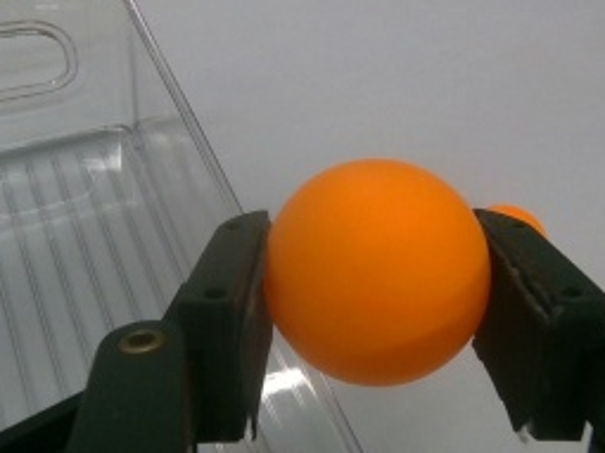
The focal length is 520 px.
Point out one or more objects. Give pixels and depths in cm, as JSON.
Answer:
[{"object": "ball", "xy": [371, 269], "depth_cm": 6.6}]

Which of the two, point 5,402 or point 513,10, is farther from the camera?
point 513,10

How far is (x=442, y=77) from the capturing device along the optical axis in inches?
12.06

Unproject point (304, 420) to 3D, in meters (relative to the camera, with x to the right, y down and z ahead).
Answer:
(0.001, 0.071, 0.189)

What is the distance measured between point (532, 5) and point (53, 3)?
331 millimetres

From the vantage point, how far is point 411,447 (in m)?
0.192

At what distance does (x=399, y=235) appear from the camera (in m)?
0.066

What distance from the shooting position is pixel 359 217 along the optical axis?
0.067 metres

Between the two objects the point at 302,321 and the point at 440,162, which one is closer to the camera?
the point at 302,321

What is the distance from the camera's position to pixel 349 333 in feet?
0.223

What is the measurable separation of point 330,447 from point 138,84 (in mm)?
168

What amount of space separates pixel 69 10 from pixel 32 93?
51 millimetres

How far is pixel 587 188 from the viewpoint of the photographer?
0.931ft

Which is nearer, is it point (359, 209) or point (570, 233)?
point (359, 209)

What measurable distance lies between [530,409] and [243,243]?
0.050 meters

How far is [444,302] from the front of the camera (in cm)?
6.8

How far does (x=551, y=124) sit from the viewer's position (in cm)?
30.6

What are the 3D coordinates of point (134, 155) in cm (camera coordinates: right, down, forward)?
(-7.5, -3.2, 23.2)
